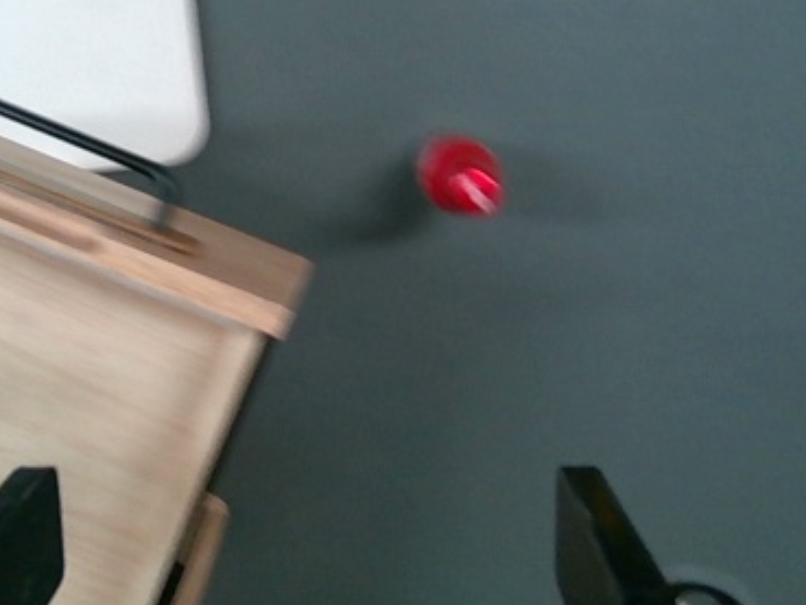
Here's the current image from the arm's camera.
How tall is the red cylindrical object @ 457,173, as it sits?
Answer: 158 millimetres
